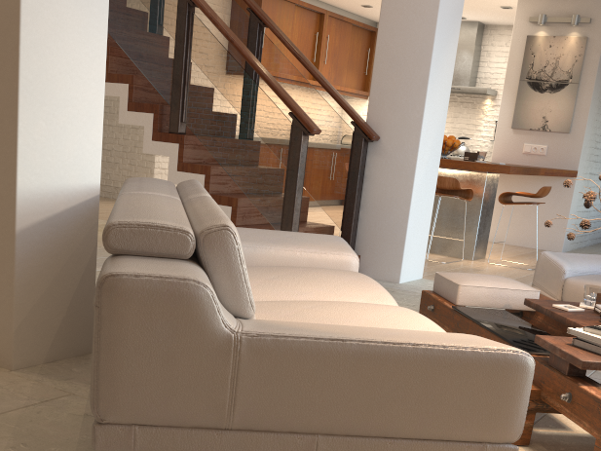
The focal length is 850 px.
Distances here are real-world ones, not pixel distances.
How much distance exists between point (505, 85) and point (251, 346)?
8809mm

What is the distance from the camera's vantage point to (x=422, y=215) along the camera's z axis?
6604mm

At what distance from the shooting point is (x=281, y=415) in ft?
6.76

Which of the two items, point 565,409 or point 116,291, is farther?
point 565,409

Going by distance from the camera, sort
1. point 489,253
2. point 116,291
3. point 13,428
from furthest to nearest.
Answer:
point 489,253, point 13,428, point 116,291

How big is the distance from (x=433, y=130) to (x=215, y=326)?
4.75 metres

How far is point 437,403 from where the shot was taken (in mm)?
2126

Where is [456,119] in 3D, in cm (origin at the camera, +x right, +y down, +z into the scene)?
(234, -156, 1344)

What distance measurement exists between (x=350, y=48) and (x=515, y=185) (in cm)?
431

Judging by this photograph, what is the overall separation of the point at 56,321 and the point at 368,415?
68.5 inches

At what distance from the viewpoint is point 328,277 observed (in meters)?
3.56

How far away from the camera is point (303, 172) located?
5.76 meters

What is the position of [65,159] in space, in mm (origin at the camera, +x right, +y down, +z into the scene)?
(-913, -254, 3343)

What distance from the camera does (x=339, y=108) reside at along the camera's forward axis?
46.9 feet

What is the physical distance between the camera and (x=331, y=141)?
6.63 meters

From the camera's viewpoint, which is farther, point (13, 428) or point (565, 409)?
point (565, 409)

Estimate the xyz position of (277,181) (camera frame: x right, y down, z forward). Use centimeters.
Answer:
(-16, -28, 583)

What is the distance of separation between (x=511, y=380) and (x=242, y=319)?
2.34 feet

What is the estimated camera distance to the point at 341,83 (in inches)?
525

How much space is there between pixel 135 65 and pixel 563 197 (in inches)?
213

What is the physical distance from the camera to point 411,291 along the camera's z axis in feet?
20.1

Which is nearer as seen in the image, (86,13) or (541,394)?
(541,394)

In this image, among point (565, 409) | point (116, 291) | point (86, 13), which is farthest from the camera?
point (86, 13)
